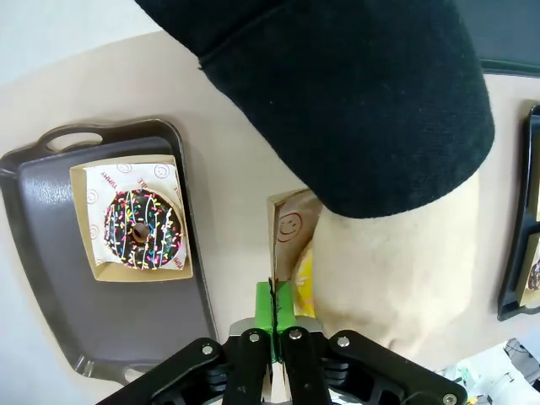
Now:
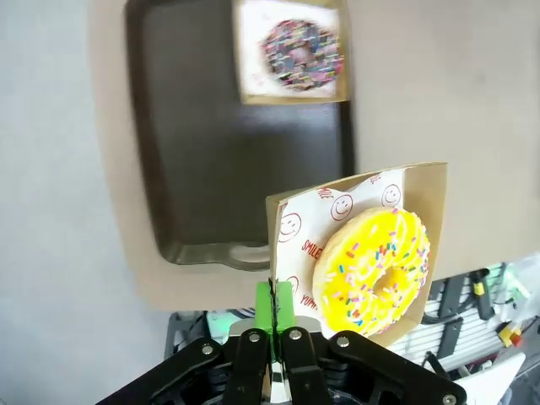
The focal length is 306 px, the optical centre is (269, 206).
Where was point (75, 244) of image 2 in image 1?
hidden
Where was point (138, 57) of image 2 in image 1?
[18, 219]
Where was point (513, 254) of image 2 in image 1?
[439, 366]
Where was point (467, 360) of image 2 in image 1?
out of view
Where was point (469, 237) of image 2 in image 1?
hidden
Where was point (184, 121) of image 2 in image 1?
[64, 275]
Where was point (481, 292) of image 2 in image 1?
hidden
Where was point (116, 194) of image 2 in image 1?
[35, 318]
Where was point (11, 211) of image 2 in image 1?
out of view
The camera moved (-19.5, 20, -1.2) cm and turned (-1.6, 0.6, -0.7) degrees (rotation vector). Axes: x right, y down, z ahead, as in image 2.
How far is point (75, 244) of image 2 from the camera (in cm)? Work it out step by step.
Match in image 1: hidden, so can't triangulate
Depth ≈ 134.4 cm
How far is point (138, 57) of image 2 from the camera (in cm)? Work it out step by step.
Match in image 1: (18, 219)
Lens distortion: too large to triangulate
Depth ≈ 34.4 cm
